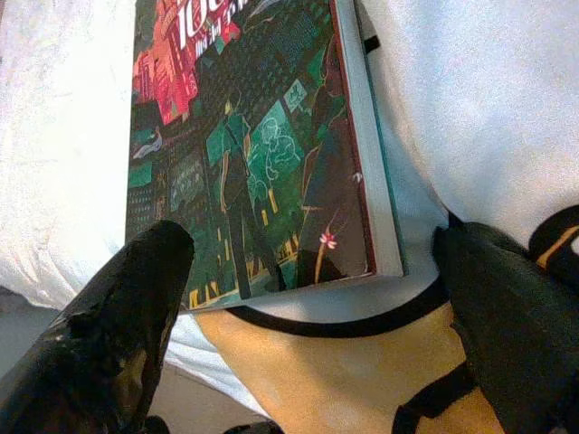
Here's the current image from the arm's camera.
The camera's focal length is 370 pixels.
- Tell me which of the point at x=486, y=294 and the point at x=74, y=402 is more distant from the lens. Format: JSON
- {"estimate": "point at x=486, y=294"}
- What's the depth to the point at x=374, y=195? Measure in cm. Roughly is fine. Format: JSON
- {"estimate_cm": 10}
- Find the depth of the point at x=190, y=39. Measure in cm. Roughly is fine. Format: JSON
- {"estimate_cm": 17}
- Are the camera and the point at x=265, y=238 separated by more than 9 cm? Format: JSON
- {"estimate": true}
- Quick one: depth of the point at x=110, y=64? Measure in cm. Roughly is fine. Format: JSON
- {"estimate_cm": 28}
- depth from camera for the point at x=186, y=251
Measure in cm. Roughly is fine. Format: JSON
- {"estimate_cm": 9}
